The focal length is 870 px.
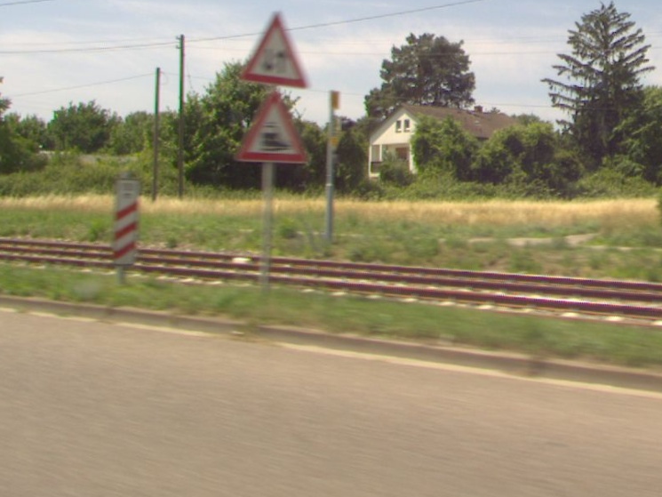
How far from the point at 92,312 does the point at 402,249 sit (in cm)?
932

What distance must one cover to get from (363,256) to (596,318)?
802 centimetres

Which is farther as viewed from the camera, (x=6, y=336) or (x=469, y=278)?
(x=469, y=278)

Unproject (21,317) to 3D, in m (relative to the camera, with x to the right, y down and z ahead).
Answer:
(-3.03, 0.64, 9.87)

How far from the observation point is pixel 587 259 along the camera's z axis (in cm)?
1593

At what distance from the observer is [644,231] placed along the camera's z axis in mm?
21760

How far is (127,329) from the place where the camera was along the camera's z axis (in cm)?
892

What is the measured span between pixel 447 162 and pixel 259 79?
67003 mm

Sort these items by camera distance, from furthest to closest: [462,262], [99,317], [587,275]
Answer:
[462,262] > [587,275] > [99,317]

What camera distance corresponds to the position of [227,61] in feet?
226

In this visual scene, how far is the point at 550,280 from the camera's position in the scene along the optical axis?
1493 cm

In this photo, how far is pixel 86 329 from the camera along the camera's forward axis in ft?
29.6

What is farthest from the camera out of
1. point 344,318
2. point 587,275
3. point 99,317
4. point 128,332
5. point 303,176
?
point 303,176

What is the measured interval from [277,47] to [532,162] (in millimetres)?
68935

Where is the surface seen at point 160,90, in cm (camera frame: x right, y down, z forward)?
(-763, -709, 4243)

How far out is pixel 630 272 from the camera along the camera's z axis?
15.0m

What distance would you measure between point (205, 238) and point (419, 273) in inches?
275

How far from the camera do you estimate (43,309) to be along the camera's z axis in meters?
10.4

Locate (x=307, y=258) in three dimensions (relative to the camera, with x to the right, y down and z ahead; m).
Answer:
(-0.44, 0.18, 19.34)

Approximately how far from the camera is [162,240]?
22695 mm

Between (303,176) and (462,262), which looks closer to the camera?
(462,262)

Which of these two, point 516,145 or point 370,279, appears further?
point 516,145

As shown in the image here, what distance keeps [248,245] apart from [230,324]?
12.5 m
